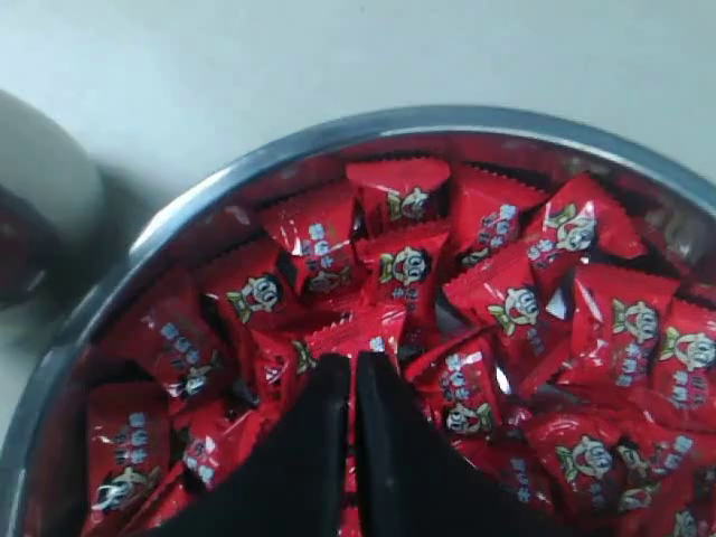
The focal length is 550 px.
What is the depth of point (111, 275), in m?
0.145
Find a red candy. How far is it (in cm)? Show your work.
Location: (398, 189)
Opposite edges: (361, 200), (449, 174)
Span in pixels = sqrt((449 - 361)^2 + (200 - 174)^2) = 92 px
Physical span: about 2.7 cm
Distance = focal length * physical span / span in pixels = 550 * 2.7 / 92 = 16.1 cm
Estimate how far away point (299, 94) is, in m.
0.193
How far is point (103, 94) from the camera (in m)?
0.192
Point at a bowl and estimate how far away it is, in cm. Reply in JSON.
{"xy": [540, 148], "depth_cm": 15.4}
